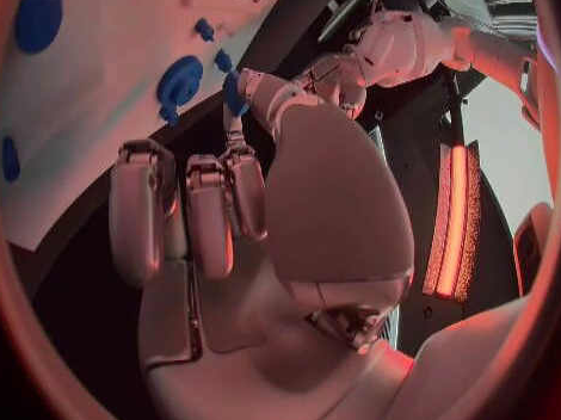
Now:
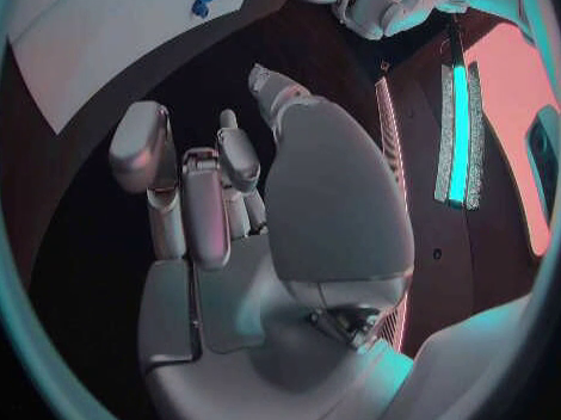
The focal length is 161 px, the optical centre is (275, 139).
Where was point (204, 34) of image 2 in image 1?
[182, 120]
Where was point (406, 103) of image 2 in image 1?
[400, 155]
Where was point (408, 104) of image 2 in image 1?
[402, 156]
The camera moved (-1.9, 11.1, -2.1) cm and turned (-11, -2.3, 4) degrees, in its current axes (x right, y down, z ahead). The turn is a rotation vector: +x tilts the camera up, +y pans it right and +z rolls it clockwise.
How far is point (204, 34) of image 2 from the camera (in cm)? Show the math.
Match in image 1: (182, 120)
Lens distortion: too large to triangulate
Estimated depth ≈ 29.8 cm
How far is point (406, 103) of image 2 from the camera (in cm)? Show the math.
Match in image 1: (400, 155)
Lens distortion: too large to triangulate
Estimated depth ≈ 179.9 cm
